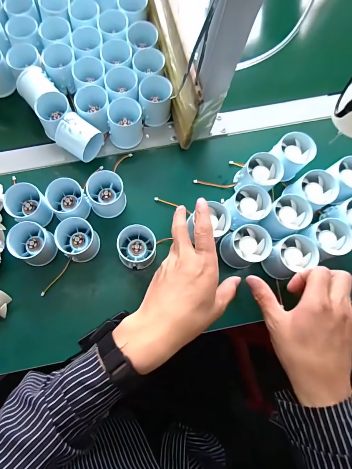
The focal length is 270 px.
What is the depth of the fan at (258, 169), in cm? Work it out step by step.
Edges: (235, 174), (283, 174)
True size ~ 7.1 cm
Apparent size = 283 - 235 = 48 px
Distance = focal length * true size / apparent size = 270 * 7.1 / 48 = 39.9 cm
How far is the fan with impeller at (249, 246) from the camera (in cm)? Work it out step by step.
Edges: (219, 245), (272, 245)
True size ~ 7.5 cm
Apparent size = 272 - 219 = 53 px
Distance = focal length * true size / apparent size = 270 * 7.5 / 53 = 38.2 cm
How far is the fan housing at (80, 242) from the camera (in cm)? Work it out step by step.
Edges: (54, 239), (99, 239)
True size ~ 6.5 cm
Apparent size = 99 - 54 = 45 px
Distance = focal length * true size / apparent size = 270 * 6.5 / 45 = 39.0 cm
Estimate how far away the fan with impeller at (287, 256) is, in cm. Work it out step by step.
Edges: (263, 270), (316, 245)
True size ~ 8.0 cm
Apparent size = sqrt((316 - 263)**2 + (270 - 245)**2) = 59 px
Distance = focal length * true size / apparent size = 270 * 8.0 / 59 = 36.6 cm
